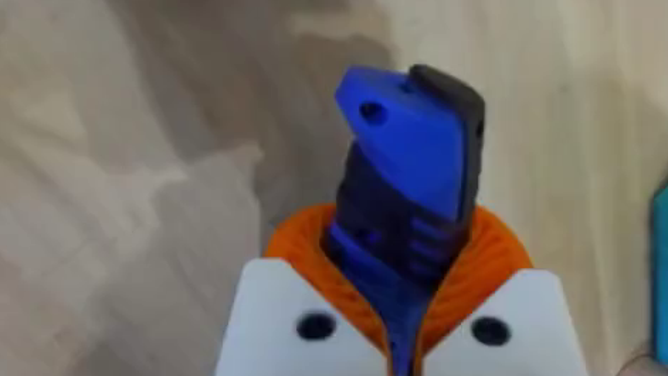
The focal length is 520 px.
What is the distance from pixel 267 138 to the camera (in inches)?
8.94

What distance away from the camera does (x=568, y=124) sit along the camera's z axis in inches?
11.36

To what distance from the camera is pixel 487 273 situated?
0.15 m

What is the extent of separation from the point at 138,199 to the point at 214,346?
9.0 cm

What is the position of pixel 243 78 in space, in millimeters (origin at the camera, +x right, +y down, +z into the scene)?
(-36, -44, 213)

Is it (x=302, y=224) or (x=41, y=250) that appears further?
(x=41, y=250)

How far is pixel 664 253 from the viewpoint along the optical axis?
36.5 centimetres

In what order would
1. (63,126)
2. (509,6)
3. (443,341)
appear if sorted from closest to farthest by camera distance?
(443,341) < (63,126) < (509,6)

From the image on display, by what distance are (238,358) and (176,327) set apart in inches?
5.47

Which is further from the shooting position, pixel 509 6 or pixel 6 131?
pixel 509 6

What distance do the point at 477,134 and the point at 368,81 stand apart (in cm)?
3.5

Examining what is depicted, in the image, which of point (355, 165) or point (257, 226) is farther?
point (257, 226)

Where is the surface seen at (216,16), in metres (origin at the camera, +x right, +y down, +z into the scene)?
(-0.043, -0.064, 0.199)

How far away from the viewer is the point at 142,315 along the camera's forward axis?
0.24 m

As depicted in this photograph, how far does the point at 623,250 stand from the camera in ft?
1.20

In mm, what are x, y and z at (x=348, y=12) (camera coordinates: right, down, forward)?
(6, -73, 216)

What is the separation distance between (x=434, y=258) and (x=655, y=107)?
0.24 metres

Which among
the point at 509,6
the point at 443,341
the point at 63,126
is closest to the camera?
the point at 443,341

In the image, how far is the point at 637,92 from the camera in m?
0.30

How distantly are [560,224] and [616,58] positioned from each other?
0.354ft

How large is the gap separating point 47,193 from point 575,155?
271mm

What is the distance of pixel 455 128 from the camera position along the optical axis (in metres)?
0.14

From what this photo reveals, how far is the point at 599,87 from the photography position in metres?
0.28
